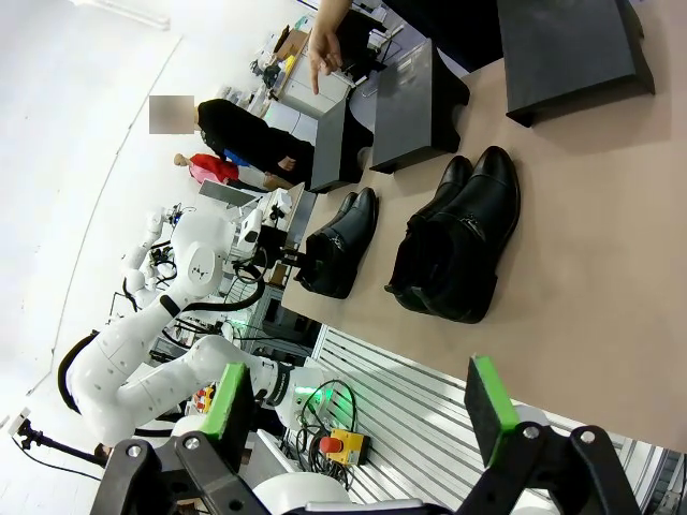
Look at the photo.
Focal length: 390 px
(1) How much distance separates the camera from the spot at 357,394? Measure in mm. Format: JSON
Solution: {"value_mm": 939}
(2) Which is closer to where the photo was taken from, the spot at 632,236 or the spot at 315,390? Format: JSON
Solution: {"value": "spot at 632,236"}
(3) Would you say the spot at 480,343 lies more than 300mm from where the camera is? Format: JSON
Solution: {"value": true}
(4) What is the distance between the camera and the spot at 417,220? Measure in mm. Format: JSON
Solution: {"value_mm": 543}
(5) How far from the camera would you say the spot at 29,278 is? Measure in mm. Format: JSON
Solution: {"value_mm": 3683}
